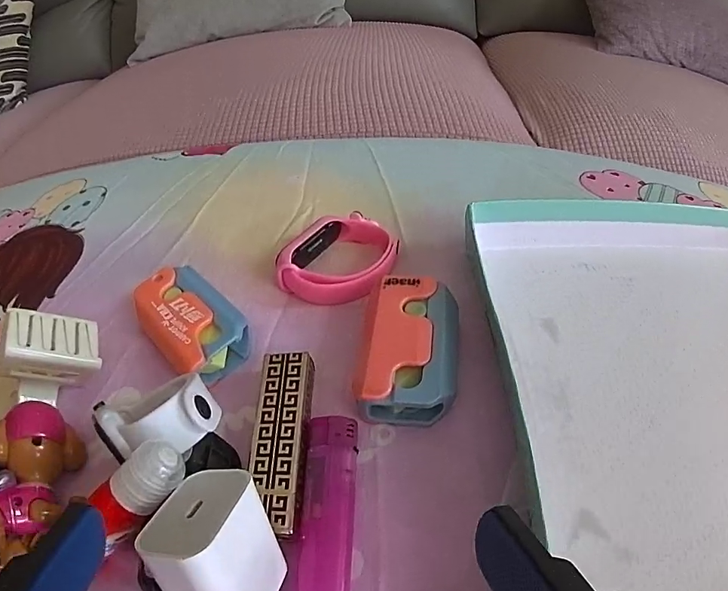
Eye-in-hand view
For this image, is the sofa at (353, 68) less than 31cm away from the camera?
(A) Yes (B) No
(B) No
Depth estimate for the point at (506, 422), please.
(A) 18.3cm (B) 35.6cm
(A) 18.3cm
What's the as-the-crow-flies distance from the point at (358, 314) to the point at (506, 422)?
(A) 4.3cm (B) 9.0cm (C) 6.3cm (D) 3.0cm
(B) 9.0cm
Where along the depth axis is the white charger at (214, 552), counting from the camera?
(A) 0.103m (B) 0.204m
(A) 0.103m
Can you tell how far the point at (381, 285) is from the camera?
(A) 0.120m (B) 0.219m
(B) 0.219m
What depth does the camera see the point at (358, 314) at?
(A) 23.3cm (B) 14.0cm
(A) 23.3cm
